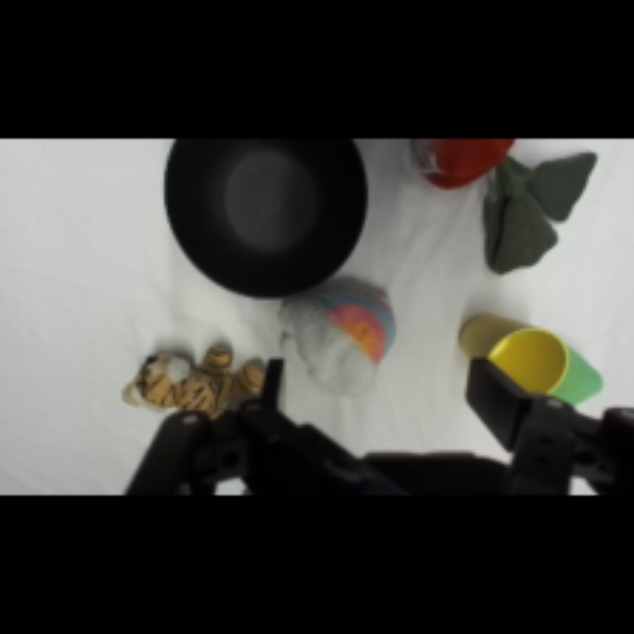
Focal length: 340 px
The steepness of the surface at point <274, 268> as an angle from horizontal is 59 deg.
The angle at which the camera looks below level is 73 deg.
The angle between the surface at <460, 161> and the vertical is 74 deg.
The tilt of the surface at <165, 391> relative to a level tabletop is 12 deg.
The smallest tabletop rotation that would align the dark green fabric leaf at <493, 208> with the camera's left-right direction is 79 deg.
